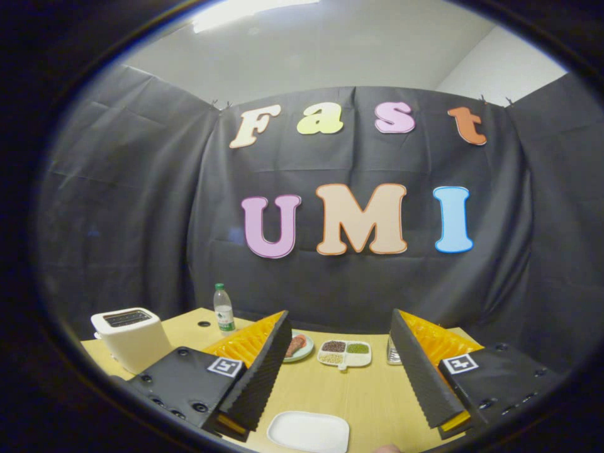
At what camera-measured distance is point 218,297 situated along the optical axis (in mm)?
645

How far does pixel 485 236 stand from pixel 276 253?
33.98 inches

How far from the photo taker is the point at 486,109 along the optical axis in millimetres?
560

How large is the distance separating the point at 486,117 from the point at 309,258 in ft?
3.92

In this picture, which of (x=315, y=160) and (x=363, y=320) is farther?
(x=315, y=160)

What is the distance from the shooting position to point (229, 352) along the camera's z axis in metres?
0.08

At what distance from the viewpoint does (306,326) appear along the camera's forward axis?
801mm

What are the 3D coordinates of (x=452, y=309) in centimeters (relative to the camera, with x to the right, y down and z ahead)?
(55.4, 36.5, 56.7)

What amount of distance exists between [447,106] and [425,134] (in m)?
0.28

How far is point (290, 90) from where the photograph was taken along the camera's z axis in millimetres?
1026

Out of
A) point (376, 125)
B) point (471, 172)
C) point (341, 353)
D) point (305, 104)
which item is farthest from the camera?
point (305, 104)

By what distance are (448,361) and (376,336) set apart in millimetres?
700

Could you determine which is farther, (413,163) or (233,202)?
(233,202)

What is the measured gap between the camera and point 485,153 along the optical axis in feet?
1.91

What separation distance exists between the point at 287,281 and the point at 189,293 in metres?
0.64

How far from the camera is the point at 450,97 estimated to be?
651 millimetres

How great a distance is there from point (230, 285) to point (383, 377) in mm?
808

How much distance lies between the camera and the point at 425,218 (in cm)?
66.8

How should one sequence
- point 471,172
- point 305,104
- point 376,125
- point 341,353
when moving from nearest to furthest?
point 341,353 < point 471,172 < point 376,125 < point 305,104

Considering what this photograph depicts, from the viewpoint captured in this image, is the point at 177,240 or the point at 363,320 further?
the point at 177,240

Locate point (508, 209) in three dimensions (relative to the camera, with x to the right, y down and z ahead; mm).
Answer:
(794, -94, 499)

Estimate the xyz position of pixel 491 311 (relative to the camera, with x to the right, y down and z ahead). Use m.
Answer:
(0.748, 0.403, 0.501)

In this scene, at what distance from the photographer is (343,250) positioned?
2.518 ft
